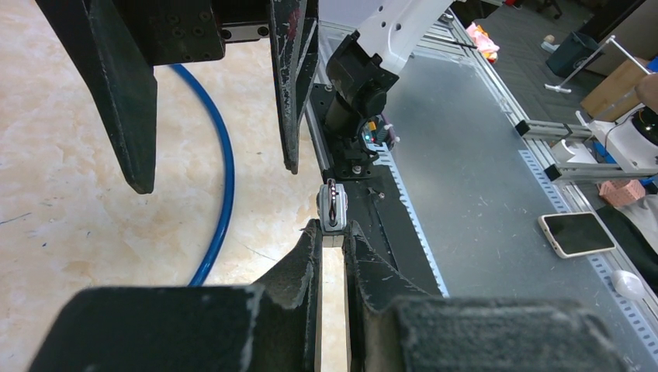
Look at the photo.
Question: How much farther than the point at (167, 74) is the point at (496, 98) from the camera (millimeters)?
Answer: 334 mm

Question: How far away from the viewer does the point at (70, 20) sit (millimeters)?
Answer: 118 mm

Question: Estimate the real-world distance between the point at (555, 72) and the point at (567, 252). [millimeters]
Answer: 3707 mm

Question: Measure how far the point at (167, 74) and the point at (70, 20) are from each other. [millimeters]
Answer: 410 mm

